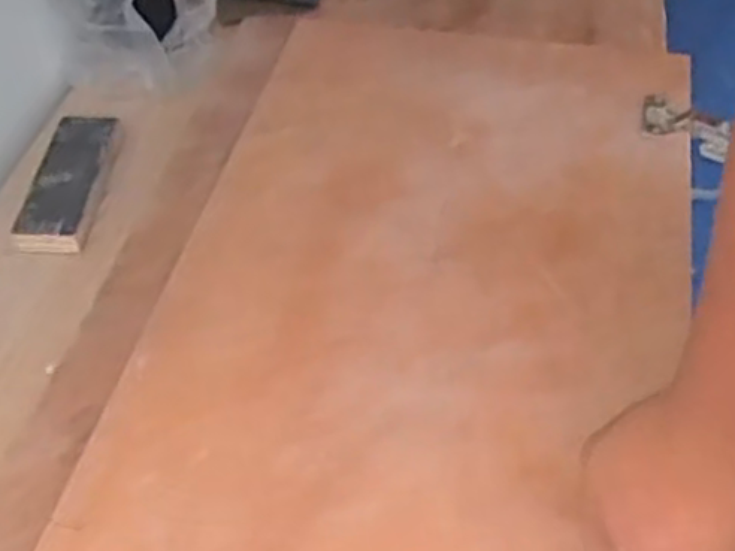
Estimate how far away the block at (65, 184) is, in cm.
88.2
